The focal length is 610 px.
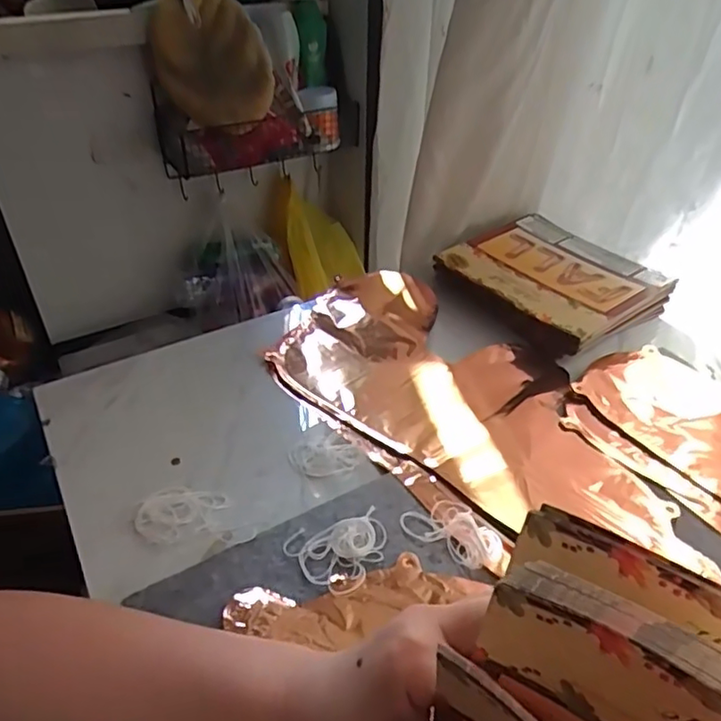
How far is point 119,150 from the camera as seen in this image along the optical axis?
1.004 meters

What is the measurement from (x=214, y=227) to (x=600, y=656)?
3.443ft

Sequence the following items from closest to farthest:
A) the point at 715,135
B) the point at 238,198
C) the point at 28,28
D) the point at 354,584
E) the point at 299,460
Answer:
the point at 354,584, the point at 299,460, the point at 715,135, the point at 28,28, the point at 238,198

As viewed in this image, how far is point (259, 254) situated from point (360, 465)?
2.474 ft

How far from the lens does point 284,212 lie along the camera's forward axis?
1.162 m

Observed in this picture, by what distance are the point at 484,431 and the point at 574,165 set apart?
37.7 centimetres

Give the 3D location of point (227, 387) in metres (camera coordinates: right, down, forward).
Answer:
(-0.123, 0.025, 0.564)

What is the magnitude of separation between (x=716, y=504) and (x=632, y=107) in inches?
16.04

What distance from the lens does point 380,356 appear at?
60.3 centimetres

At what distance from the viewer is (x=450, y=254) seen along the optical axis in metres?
0.676

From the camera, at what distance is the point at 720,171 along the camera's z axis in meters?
0.559

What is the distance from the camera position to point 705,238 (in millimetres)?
615

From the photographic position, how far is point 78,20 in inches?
35.79

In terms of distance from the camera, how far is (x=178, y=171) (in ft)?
3.393

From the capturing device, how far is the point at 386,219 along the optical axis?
918 mm

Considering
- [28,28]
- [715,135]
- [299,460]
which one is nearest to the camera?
[299,460]

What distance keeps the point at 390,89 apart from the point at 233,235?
45.7cm

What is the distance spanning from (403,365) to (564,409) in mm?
152

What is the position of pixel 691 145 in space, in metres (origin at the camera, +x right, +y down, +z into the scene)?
(0.313, -0.204, 0.575)

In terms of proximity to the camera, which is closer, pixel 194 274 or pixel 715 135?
pixel 715 135

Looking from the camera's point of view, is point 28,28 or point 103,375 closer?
point 103,375

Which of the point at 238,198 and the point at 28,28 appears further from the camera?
the point at 238,198

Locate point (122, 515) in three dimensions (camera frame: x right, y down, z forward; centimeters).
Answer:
(-17.6, 11.5, 45.1)
